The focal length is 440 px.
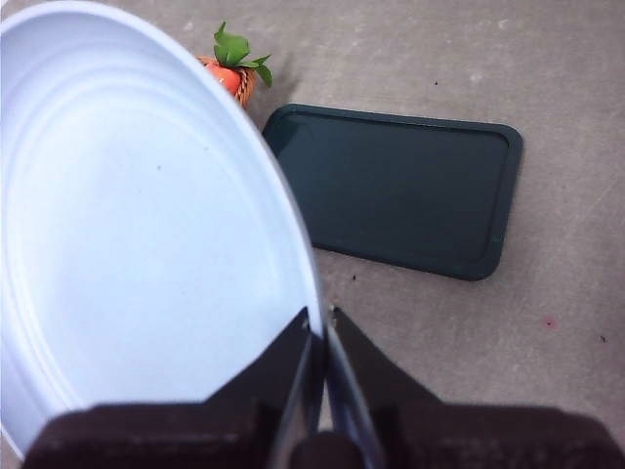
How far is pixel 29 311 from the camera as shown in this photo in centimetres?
20.3

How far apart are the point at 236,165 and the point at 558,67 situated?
0.433m

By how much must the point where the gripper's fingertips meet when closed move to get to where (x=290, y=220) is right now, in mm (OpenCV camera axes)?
(-9, -33, -7)

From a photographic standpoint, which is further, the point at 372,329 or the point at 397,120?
the point at 397,120

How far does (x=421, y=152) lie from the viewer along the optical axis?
44.2 cm

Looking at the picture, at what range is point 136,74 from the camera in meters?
0.154

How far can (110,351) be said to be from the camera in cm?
19.4

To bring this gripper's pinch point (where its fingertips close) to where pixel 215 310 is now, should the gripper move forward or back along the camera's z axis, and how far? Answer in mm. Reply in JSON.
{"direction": "forward", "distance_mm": 45}

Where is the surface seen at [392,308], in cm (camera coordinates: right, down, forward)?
(6.2, 6.5, 37.9)

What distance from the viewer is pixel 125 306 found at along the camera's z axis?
187mm

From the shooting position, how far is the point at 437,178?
0.424 m

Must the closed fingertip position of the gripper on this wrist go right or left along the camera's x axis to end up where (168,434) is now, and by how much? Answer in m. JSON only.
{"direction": "left", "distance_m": 0.019}

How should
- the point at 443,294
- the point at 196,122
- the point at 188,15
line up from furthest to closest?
the point at 188,15 > the point at 443,294 > the point at 196,122

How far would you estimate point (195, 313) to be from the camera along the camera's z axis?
173mm

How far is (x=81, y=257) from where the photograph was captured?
0.190 meters

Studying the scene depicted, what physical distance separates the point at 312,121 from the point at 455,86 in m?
0.159

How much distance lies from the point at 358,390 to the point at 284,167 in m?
0.406

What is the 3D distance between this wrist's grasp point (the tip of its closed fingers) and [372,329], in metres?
0.262

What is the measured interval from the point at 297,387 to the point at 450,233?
0.331 meters

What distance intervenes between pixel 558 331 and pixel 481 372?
0.220 feet

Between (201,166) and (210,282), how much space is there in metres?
0.044

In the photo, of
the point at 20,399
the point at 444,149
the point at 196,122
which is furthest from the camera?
the point at 444,149

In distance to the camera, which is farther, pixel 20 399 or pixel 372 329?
pixel 372 329

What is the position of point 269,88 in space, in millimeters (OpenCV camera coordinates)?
(-63, -177, 540)

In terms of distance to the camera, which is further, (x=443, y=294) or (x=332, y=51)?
(x=332, y=51)

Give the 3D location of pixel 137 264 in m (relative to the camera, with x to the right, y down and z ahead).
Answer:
(-0.075, 0.013, 0.180)

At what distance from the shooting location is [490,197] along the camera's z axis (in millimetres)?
401
